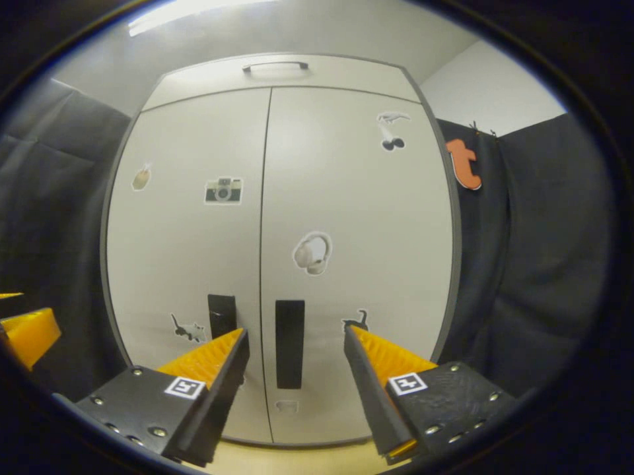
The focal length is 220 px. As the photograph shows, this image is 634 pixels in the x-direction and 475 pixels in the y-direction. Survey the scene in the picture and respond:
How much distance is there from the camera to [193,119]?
0.189m

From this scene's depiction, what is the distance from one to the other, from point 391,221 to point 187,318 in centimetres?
23.4

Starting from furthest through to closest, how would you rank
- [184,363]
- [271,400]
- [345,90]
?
[345,90] → [271,400] → [184,363]

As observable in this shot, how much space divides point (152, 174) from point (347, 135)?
0.224 meters

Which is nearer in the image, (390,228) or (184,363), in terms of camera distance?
(184,363)

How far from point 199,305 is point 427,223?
247 millimetres

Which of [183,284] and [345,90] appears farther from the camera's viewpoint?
[345,90]

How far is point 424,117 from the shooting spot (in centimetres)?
20.9

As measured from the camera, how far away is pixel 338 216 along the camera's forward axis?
0.627ft

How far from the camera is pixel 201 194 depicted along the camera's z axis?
183mm

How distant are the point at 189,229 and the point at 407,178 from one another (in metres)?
0.228

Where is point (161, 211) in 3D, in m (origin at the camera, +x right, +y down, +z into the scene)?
(-0.162, -0.033, 0.177)

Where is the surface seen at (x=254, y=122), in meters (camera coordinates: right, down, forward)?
(-0.065, -0.145, 0.194)

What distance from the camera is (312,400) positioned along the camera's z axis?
0.175m

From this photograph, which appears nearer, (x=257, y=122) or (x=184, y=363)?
(x=184, y=363)

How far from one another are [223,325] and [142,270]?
116 mm

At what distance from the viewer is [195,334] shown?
172mm

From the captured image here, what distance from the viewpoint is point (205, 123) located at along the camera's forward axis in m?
0.190

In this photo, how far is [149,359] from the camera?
0.161m

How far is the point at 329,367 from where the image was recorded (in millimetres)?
180

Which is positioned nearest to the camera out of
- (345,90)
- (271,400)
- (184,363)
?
(184,363)

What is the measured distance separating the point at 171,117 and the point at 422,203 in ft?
1.078

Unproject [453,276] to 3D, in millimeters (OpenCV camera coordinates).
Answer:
(149, 45, 192)
